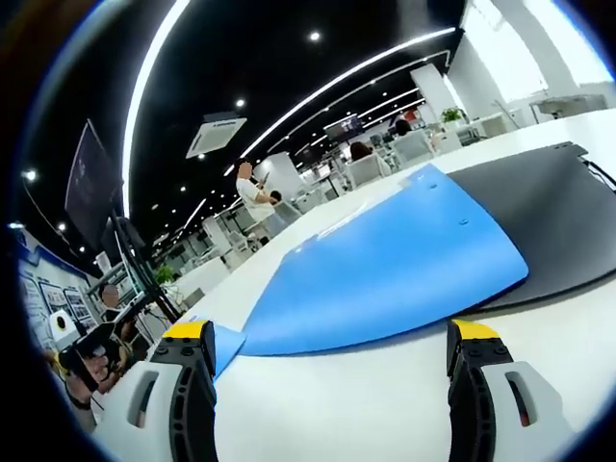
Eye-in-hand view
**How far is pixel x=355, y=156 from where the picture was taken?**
96.7 in

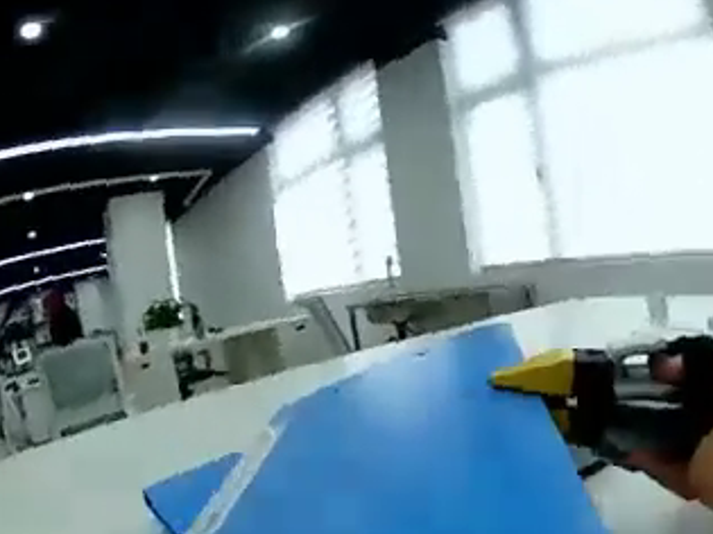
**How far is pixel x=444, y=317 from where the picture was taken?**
113.4 in

